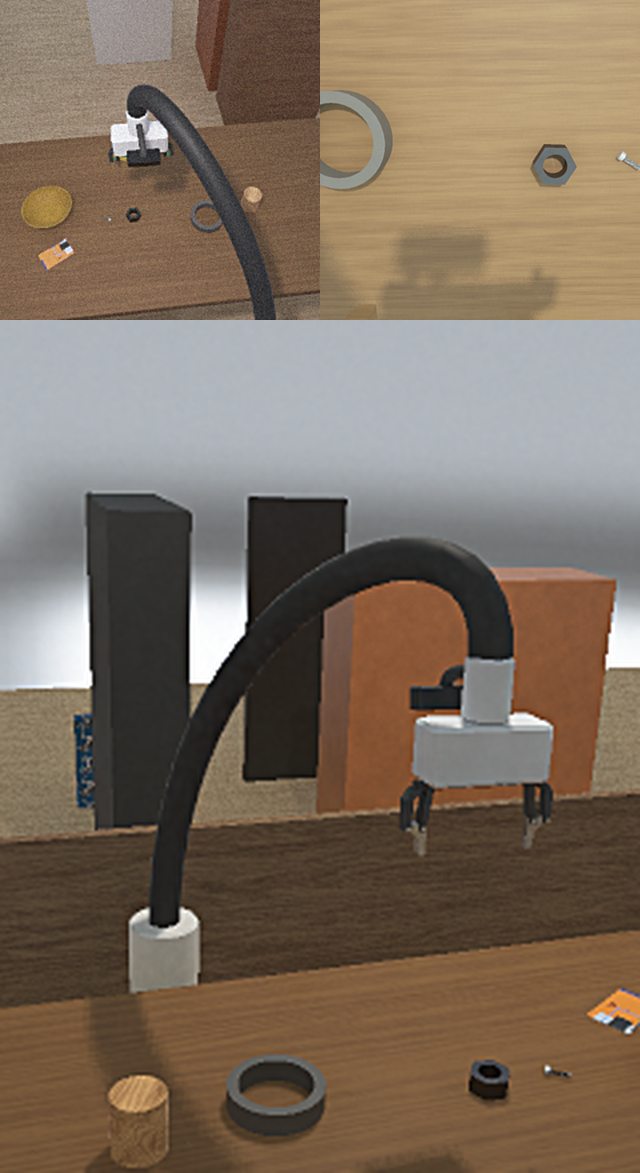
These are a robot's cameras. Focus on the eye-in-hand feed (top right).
Which one is closer up, the bolt at [627, 160] or the surface at [391, 266]?
Answer: bolt at [627, 160]
Please report the distance between the lens and the nut at [560, 174]. (Unit: inches) Just the number.
Answer: 14.7
The surface at [589, 197] — depth? (Unit: inches) Just the number.
Answer: 15.4
How far would I have to move to get from the surface at [391, 266] to the bolt at [627, 160] in a straight line? (Unit: inches) Just the number.
Answer: 11.4
What is the depth value of the surface at [502, 197]? (Unit: inches) Just the number.
Answer: 15.7
